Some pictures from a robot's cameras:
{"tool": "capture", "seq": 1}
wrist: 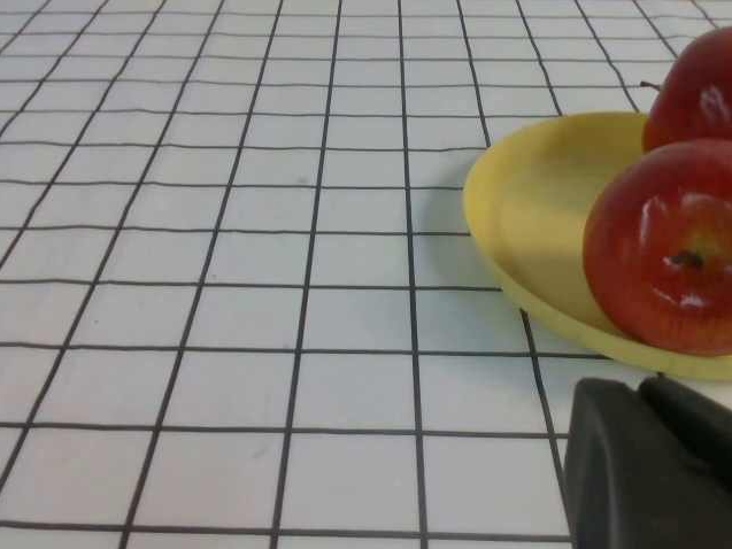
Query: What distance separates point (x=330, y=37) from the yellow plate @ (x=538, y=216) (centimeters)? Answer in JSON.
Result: {"estimate_cm": 25.9}
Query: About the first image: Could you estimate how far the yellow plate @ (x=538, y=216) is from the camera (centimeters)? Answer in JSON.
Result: {"estimate_cm": 35.3}
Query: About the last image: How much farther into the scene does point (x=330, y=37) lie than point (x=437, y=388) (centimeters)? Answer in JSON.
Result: {"estimate_cm": 25.7}
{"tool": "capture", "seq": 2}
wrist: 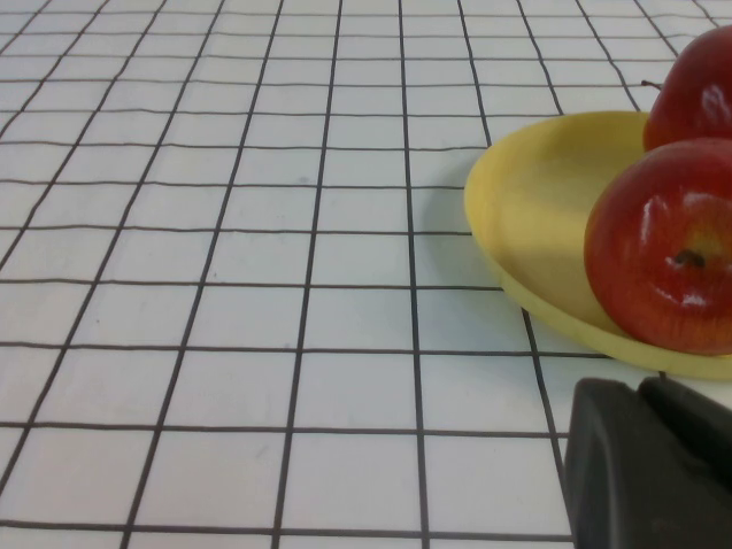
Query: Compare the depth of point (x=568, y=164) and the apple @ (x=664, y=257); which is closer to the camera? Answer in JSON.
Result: {"estimate": "apple @ (x=664, y=257)"}
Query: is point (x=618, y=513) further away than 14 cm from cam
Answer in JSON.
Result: {"estimate": false}
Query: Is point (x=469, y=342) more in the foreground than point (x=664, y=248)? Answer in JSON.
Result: {"estimate": false}
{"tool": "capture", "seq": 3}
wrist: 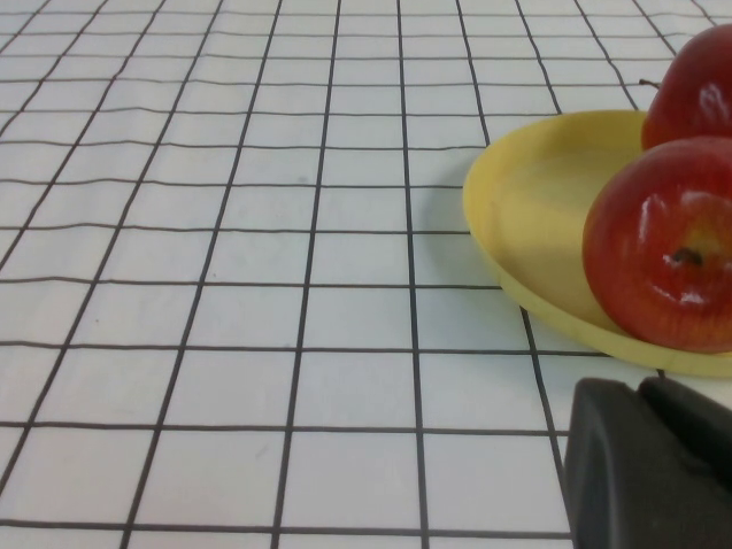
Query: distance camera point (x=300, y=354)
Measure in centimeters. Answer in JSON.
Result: {"estimate_cm": 28.8}
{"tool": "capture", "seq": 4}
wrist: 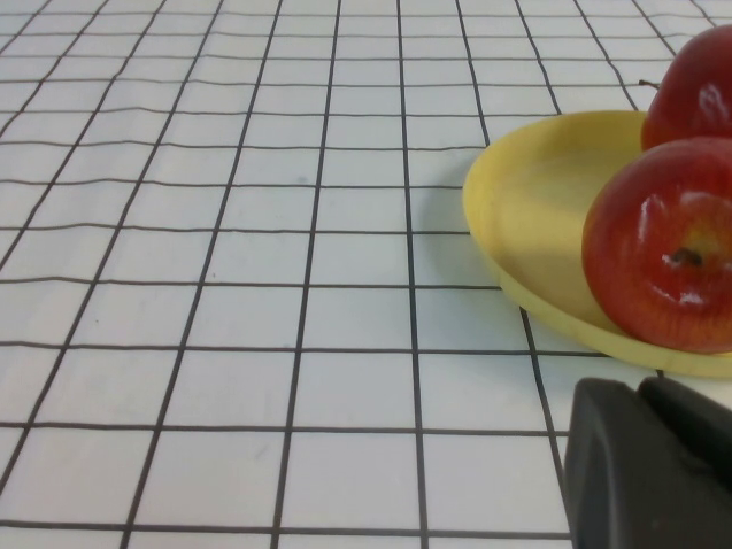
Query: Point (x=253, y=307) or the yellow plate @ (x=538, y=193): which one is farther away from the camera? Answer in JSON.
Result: {"estimate": "yellow plate @ (x=538, y=193)"}
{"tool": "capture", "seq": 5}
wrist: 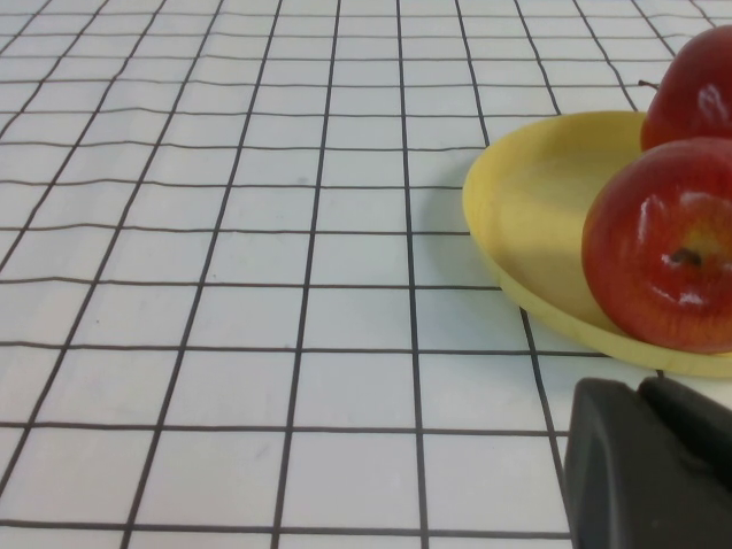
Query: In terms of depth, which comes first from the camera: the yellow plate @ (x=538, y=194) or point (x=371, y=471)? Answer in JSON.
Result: {"estimate": "point (x=371, y=471)"}
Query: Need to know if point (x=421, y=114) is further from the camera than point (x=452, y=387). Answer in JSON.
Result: {"estimate": true}
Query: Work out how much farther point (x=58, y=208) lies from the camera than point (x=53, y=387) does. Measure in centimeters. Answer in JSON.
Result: {"estimate_cm": 9.2}
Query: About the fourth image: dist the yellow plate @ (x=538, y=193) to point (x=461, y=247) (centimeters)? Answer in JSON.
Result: {"estimate_cm": 6.1}
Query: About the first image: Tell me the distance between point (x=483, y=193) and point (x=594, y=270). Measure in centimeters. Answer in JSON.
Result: {"estimate_cm": 9.6}
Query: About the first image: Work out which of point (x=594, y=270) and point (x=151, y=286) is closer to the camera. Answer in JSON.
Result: {"estimate": "point (x=594, y=270)"}
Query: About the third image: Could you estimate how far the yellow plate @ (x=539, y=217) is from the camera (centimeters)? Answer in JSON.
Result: {"estimate_cm": 35.1}
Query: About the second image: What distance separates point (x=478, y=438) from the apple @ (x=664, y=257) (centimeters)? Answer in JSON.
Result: {"estimate_cm": 9.3}
